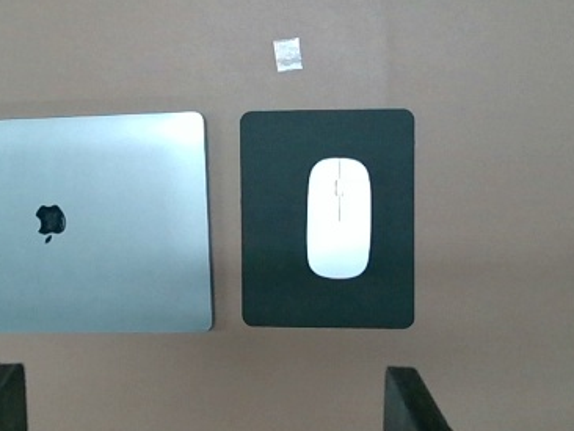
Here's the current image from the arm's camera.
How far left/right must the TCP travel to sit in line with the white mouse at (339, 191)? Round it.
Right: 10 cm.
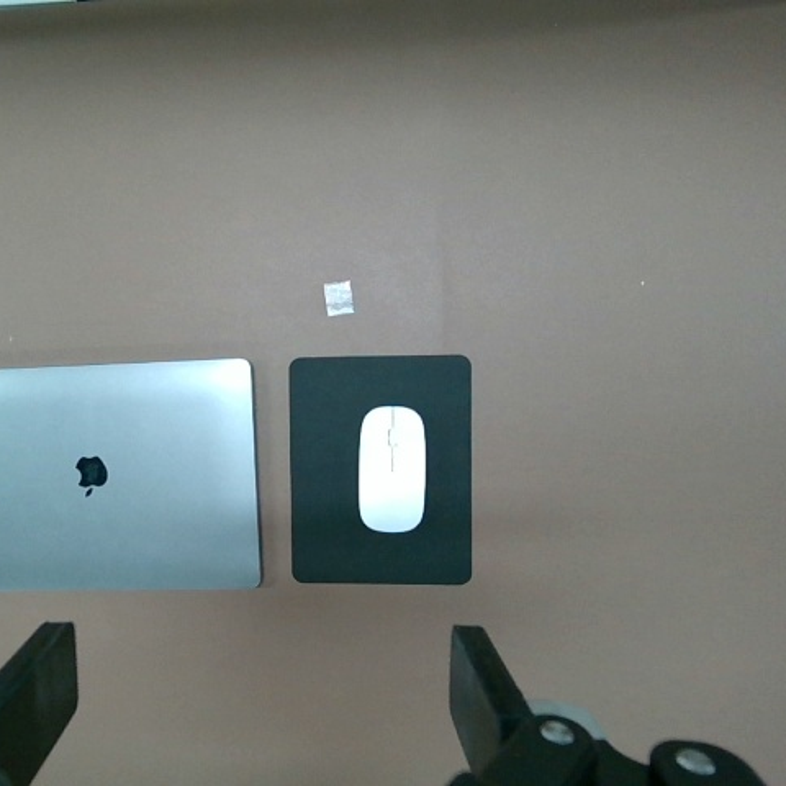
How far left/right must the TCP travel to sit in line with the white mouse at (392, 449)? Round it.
Right: 9 cm.
